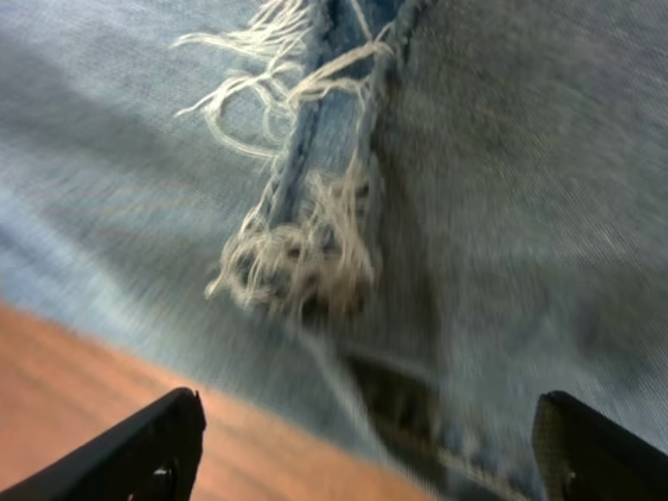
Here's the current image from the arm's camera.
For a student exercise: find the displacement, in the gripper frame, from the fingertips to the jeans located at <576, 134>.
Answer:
5.1cm to the right / 5.1cm up / 4.0cm forward
